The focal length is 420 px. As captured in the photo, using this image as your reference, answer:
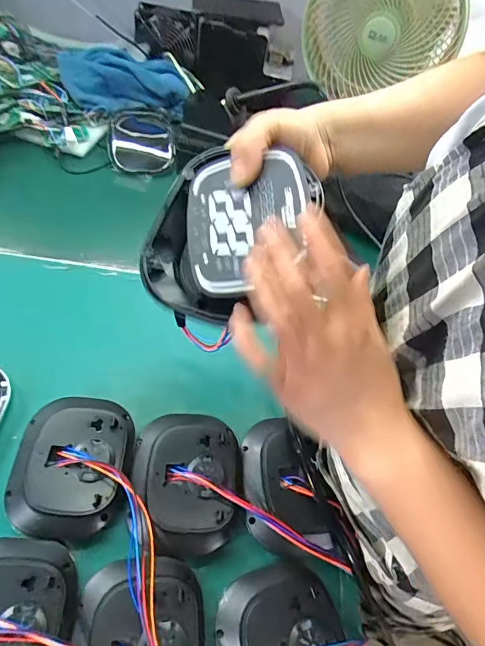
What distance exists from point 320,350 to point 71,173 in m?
0.621

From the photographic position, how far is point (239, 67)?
0.732 metres

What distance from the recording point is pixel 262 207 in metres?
0.293

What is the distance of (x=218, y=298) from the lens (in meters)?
0.287

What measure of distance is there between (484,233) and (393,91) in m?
0.206

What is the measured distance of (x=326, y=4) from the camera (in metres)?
0.593

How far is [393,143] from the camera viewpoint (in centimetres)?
37.1

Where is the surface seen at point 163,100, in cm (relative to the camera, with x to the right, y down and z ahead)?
(-15.0, -42.2, 79.1)

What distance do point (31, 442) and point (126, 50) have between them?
28.99 inches

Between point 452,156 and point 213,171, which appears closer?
point 452,156

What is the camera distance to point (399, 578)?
36.0 cm

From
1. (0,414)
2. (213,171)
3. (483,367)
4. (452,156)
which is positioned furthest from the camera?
(0,414)

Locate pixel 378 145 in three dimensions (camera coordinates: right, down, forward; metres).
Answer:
(0.119, -0.156, 0.367)

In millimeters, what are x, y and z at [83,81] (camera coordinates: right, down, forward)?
(-279, -422, 729)

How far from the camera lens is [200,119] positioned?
0.682m

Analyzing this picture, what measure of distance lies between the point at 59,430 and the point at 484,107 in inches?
18.11

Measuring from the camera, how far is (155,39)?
0.861 metres

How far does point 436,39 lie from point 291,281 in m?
0.585

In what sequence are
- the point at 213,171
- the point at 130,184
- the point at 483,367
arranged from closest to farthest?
the point at 483,367
the point at 213,171
the point at 130,184

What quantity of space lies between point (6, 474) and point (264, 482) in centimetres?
27.6

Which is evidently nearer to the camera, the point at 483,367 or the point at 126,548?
the point at 483,367

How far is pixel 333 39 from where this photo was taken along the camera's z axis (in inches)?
24.67

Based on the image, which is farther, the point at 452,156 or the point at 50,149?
the point at 50,149
